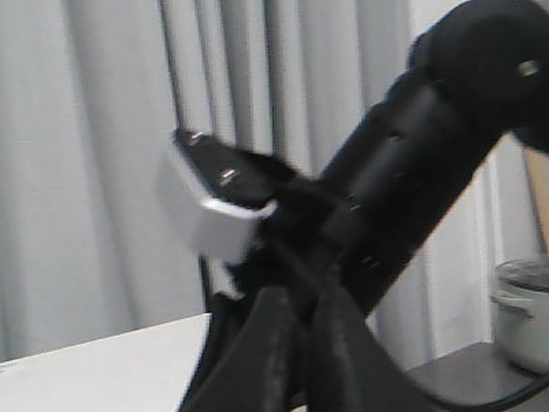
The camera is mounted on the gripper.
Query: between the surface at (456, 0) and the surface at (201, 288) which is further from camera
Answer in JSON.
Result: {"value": "surface at (456, 0)"}
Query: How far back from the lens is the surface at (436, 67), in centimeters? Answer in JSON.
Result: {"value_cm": 27.6}
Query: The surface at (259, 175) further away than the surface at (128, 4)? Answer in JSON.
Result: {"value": false}
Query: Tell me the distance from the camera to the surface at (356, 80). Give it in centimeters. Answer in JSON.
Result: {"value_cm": 99.1}
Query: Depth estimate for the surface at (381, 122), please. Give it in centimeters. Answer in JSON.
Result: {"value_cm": 29.3}
